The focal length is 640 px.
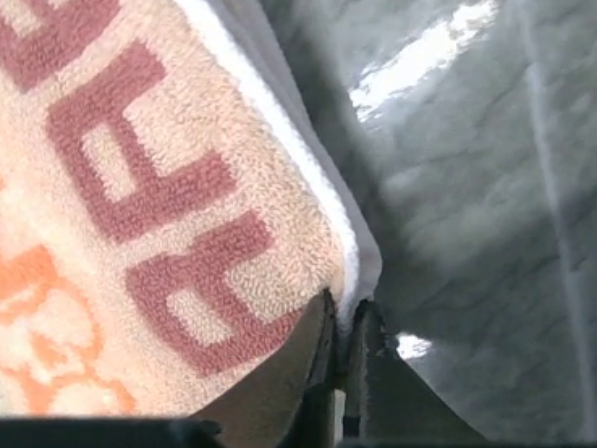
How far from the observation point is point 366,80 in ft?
0.448

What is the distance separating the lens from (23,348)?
189mm

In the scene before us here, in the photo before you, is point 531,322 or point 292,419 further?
point 531,322

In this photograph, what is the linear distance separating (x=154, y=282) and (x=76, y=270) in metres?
0.025

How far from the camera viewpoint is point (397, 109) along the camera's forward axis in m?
0.135

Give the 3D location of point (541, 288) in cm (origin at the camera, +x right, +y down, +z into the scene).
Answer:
(5.2, 1.4, 13.1)

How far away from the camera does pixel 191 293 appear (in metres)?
0.152

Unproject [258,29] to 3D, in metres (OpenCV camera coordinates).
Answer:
(-0.008, -0.041, 0.136)

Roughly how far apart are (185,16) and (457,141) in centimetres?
6.0

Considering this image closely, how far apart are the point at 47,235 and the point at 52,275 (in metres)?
0.011

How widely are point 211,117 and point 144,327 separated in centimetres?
5.9

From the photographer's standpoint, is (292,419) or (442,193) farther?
(442,193)

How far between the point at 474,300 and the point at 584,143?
0.138 ft

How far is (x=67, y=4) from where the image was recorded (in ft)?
0.469

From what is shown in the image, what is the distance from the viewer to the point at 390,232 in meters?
0.144

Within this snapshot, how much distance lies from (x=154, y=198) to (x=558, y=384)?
0.100 meters

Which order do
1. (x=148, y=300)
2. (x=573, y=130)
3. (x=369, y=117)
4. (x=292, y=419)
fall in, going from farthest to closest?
1. (x=148, y=300)
2. (x=369, y=117)
3. (x=573, y=130)
4. (x=292, y=419)

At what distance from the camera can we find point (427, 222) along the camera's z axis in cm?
13.9

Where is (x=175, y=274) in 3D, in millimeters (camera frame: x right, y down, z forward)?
(-28, 12, 153)

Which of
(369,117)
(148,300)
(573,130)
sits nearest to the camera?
(573,130)

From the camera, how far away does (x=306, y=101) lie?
145 mm

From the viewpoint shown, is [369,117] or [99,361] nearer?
[369,117]

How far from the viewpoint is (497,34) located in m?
0.121
